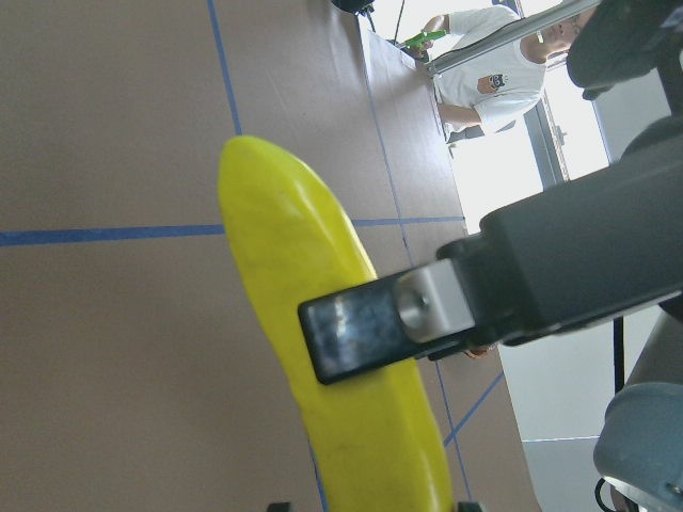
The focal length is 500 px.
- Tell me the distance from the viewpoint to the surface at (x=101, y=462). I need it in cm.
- Roughly 36.0 centimeters.
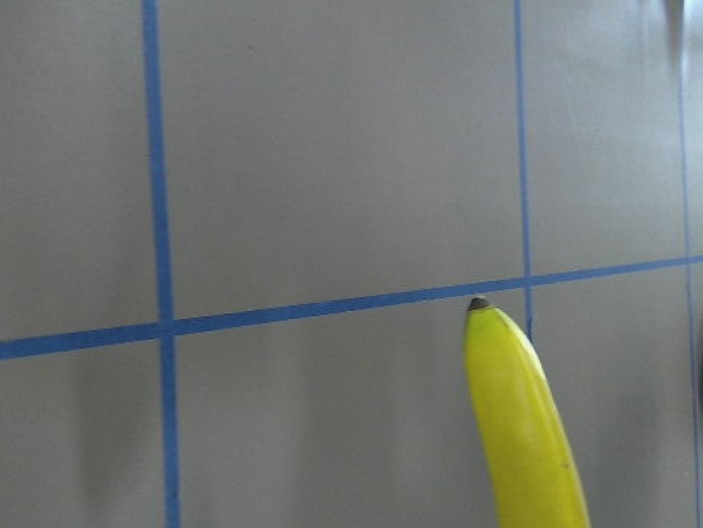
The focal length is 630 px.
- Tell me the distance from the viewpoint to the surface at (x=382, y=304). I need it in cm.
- Roughly 51.2 centimeters.
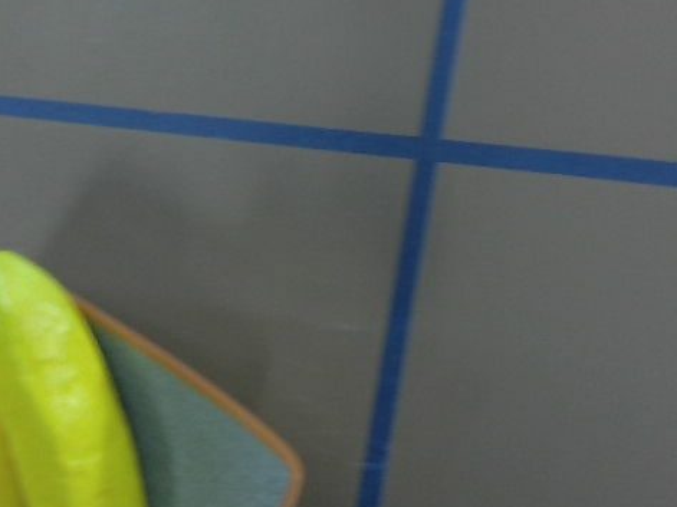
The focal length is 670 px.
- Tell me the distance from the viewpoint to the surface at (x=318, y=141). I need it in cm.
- Roughly 30.5 centimeters.
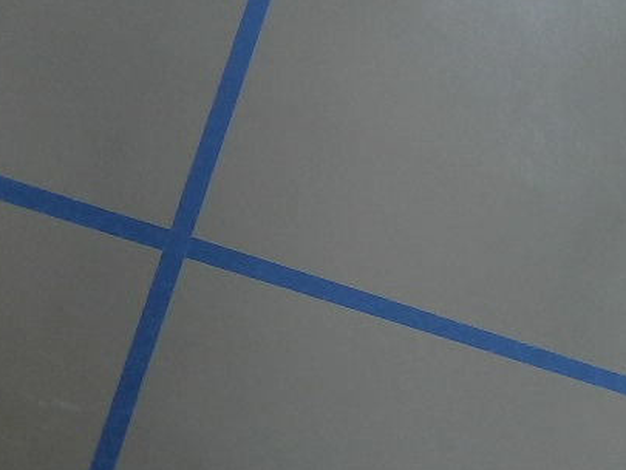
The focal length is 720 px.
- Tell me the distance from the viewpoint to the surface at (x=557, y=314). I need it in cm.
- Roughly 37.9 centimeters.
